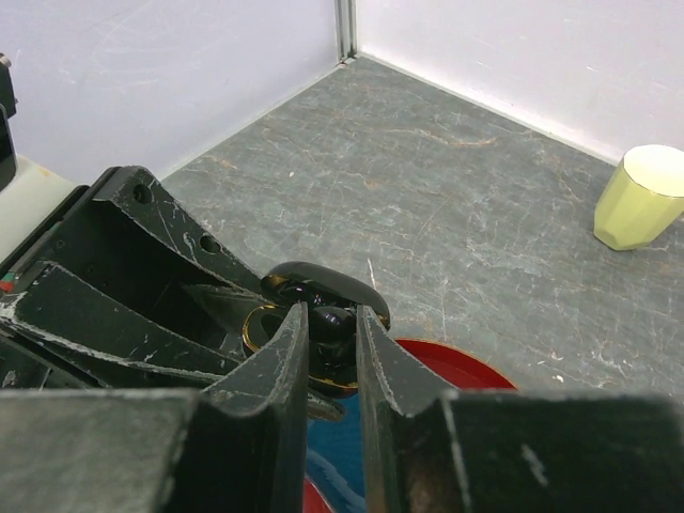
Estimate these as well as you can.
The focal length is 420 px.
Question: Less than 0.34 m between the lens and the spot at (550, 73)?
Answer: No

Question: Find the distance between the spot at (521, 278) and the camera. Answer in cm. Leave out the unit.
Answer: 51.2

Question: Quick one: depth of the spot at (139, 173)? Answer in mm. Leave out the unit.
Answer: 160

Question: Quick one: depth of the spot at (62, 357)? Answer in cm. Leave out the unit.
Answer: 13.8

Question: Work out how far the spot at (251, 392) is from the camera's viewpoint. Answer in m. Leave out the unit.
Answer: 0.076

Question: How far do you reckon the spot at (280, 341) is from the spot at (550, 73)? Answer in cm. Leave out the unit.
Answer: 69.3

